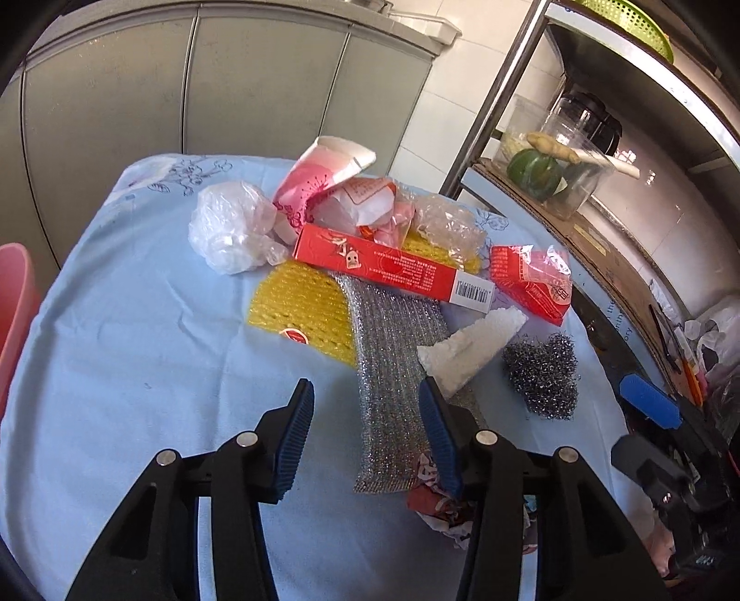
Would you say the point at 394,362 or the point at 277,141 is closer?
the point at 394,362

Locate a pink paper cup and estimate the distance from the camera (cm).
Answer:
(324, 171), 16.9 cm

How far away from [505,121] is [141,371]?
62.2 cm

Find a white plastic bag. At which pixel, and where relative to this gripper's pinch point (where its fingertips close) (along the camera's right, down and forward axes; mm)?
[231,227], offset (-78, -84, 15)

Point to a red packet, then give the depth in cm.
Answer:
(532, 278), 25.5 cm

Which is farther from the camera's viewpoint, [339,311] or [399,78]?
[399,78]

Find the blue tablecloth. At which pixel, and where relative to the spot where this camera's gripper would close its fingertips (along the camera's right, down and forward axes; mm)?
[139,324], offset (-136, -29, 0)

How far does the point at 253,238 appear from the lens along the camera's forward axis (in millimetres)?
152

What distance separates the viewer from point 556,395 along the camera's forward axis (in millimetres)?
153

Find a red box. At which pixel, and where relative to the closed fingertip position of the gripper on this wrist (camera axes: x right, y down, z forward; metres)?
(393,268), offset (0.016, -0.063, 0.045)

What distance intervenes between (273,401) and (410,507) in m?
0.087

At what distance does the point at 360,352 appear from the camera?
0.473ft

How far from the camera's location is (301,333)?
0.149 m

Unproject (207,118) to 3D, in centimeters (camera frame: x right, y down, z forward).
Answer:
(-36.5, -44.4, 45.9)

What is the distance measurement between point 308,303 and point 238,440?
0.096 m

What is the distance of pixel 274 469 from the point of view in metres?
0.069

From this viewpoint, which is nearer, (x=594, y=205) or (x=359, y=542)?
(x=359, y=542)

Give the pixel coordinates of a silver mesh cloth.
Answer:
[393, 352]

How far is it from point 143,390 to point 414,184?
3.577 feet

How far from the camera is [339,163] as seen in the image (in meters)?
0.166

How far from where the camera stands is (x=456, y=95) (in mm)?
713

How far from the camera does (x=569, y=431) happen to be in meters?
0.177

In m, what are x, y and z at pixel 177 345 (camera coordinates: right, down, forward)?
(-0.106, 0.018, 0.134)
